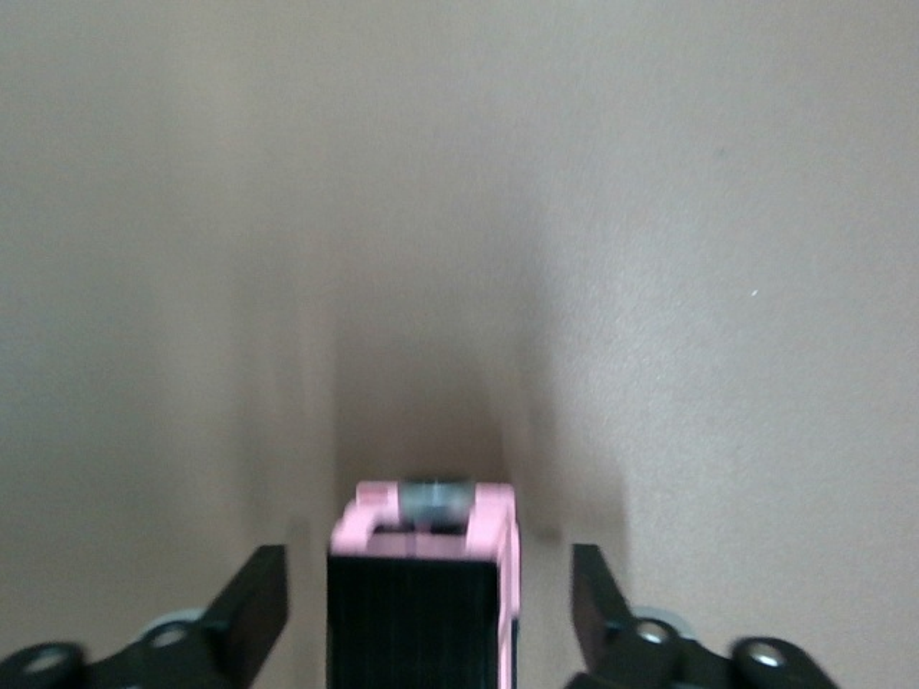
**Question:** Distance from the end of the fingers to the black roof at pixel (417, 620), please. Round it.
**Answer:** 4 centimeters

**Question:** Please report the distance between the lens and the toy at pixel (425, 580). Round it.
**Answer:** 12 centimeters

